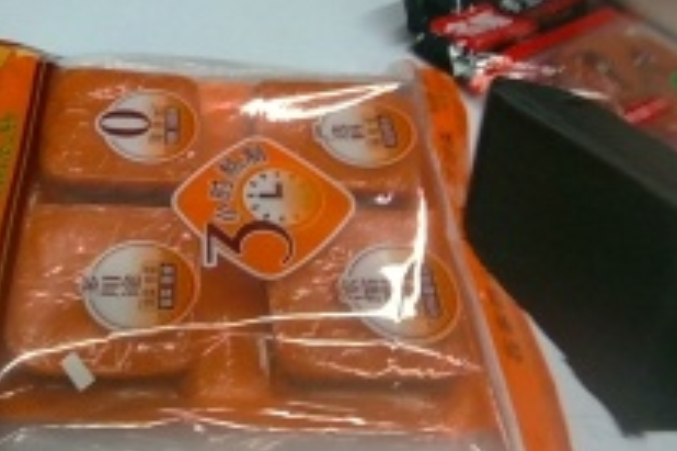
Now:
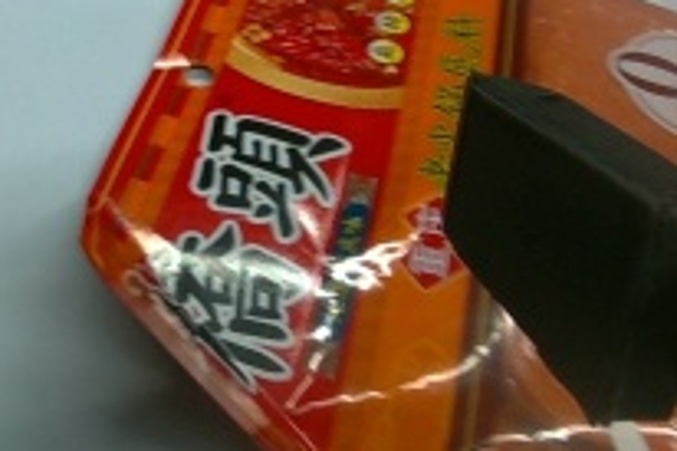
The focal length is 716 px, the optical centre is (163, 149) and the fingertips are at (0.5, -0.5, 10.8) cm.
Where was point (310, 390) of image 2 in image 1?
out of view
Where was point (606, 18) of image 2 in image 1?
[99, 91]
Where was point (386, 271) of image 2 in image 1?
out of view
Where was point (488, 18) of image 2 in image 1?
[22, 112]
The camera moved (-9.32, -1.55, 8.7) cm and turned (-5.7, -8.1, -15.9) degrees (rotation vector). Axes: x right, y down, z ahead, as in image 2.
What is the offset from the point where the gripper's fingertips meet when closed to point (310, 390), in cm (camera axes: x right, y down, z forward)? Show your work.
Same point in image 1: out of view, so can't triangulate
Depth by eye ≈ 13.4 cm
Right of the camera = (x − centre x) × depth ÷ focal length = (310 − 163) × 13.4 ÷ 716 = 2.8 cm
Down from the camera = (y − centre y) × depth ÷ focal length = (390 − 149) × 13.4 ÷ 716 = 4.5 cm
From the fingertips = (right, down, depth) − fingertips = (2.8, 4.5, 13.4) − (0.5, -0.5, 10.8) = (2.3, 5.0, 2.6) cm
Between the fingers? no
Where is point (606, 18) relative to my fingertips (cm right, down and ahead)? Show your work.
Same point in image 1: (99, 91)
Lens distortion: small
Corrected for the turn = (99, 91) rotated by (5.7, 8.1, 15.9) degrees = (228, 18)
Disparity in x = 228 − 606 = -378 px
Pixels from centre = 228 − 163 = 65 px
Depth = (focal length × move right − pixels from centre × move ahead) ÷ disparity = (716 × (-9.32) − 65 × 8.7) ÷ (-378) = (-6673.12 − 565.5) ÷ (-378) = -7238.62 ÷ (-378) = 19.1 cm
Right of the camera = (x − centre x) × depth ÷ focal length = (606 − 163) × 19.1 ÷ 716 = 11.8 cm
Down from the camera = (y − centre y) × depth ÷ focal length = (18 − 149) × 19.1 ÷ 716 = -3.5 cm
From the fingertips = (right, down, depth) − fingertips = (11.8, -3.5, 19.1) − (0.5, -0.5, 10.8) = (11.3, -3.0, 8.3) cm
Between the fingers? no
